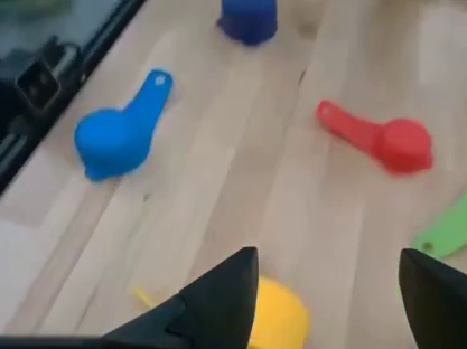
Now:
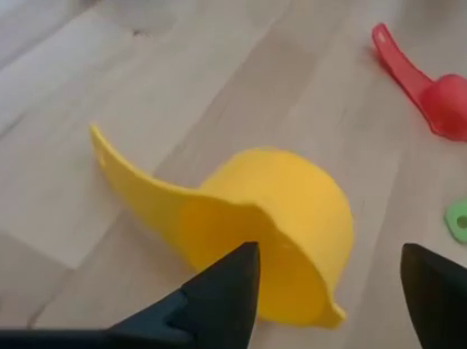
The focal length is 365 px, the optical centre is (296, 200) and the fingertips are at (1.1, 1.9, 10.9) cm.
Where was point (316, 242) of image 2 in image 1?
[274, 339]
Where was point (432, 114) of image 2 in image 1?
[385, 159]
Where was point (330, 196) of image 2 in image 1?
[285, 303]
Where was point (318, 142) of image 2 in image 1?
[292, 223]
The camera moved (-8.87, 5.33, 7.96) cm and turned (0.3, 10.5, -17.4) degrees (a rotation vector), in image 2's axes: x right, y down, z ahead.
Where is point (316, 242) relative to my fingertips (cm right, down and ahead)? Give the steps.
Same point in image 1: (274, 339)
Lens distortion: small
Corrected for the turn = (274, 339) rotated by (-0.3, -10.5, 17.4) degrees = (163, 323)
Disparity in x = 163 - 316 = -153 px
Pixels from centre = 163 - 296 = -133 px
Depth = (focal length × move right - pixels from centre × move ahead) / disparity = (365 × (-8.87) - (-133) × 7.96) / (-153) = (-3237.55 - (-1058.68)) / (-153) = -2178.87 / (-153) = 14.2 cm
Right of the camera = (x - centre x) × depth / focal length = (316 - 296) × 14.2 / 365 = 0.8 cm
Down from the camera = (y - centre y) × depth / focal length = (242 - 200) × 14.2 / 365 = 1.6 cm
Offset = (right, down, depth) - fingertips = (0.8, 1.6, 14.2) - (1.1, 1.9, 10.9) = (-0.3, -0.3, 3.3) cm
Is that point where the fingertips would close? no
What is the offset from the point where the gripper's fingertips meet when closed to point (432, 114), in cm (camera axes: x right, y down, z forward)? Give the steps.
Same point in image 1: (385, 159)
Lens distortion: small
Corrected for the turn = (385, 159) rotated by (-0.3, -10.5, 17.4) degrees = (325, 180)
Disparity in x = 325 - 432 = -107 px
Pixels from centre = 325 - 296 = 29 px
Depth = (focal length × move right - pixels from centre × move ahead) / disparity = (365 × (-8.87) - 29 × 7.96) / (-107) = (-3237.55 - 230.84) / (-107) = -3468.39 / (-107) = 32.4 cm
Right of the camera = (x - centre x) × depth / focal length = (432 - 296) × 32.4 / 365 = 12.1 cm
Down from the camera = (y - centre y) × depth / focal length = (114 - 200) × 32.4 / 365 = -7.6 cm
Offset = (right, down, depth) - fingertips = (12.1, -7.6, 32.4) - (1.1, 1.9, 10.9) = (11.0, -9.5, 21.5) cm
Is that point where the fingertips would close? no
